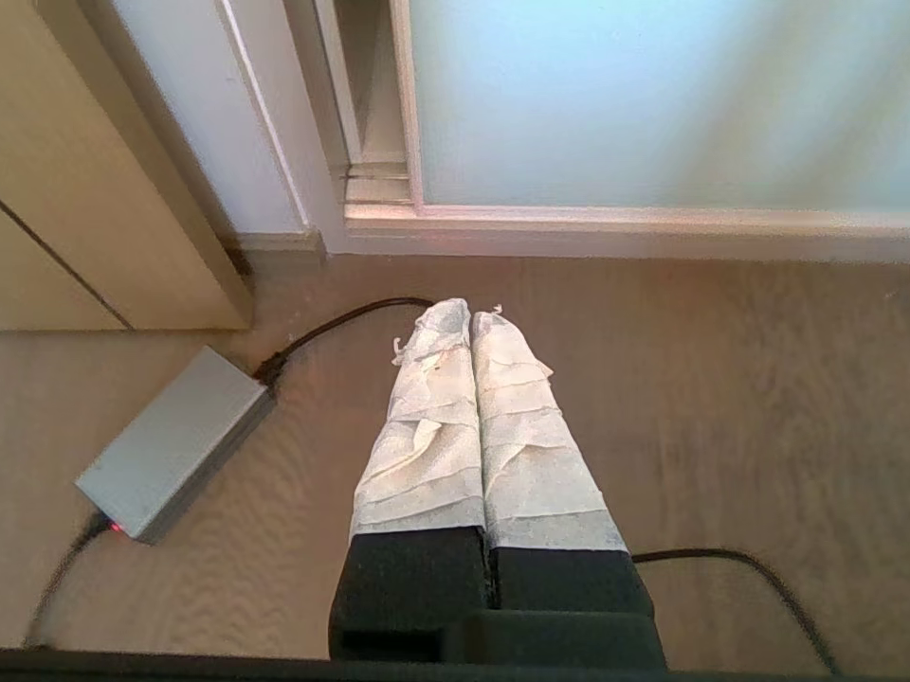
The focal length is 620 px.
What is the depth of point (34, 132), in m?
0.471
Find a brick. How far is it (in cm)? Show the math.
Pixel: (176, 439)
Edges: (109, 519), (242, 371)
Size in the image = √((242 - 109)² + (519 - 371)²) = 199 px
Real size ≈ 20.7 cm
Depth = focal length · real size / size in the image = 620 · 20.7 / 199 = 64.5 cm
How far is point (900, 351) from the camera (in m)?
0.742
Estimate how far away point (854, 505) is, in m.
0.676
